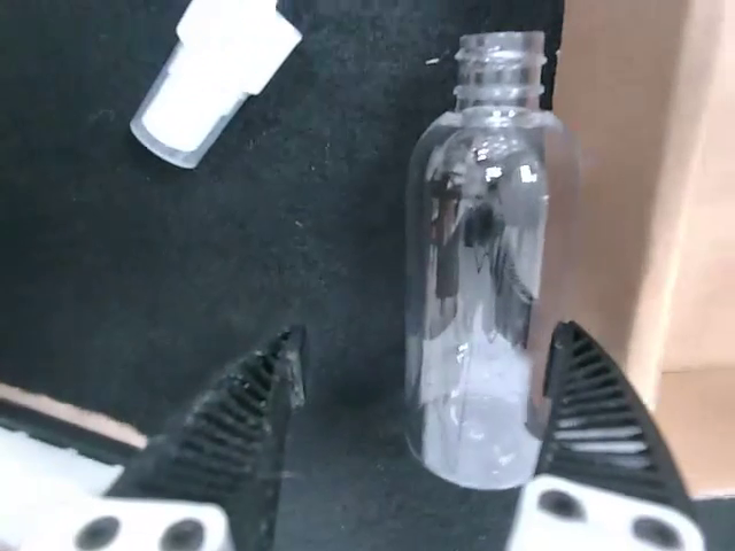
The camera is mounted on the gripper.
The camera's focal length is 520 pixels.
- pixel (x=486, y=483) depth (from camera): 13.8 centimetres
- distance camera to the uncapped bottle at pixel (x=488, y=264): 11.9 centimetres
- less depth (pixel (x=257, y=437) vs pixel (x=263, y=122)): pixel (x=257, y=437)
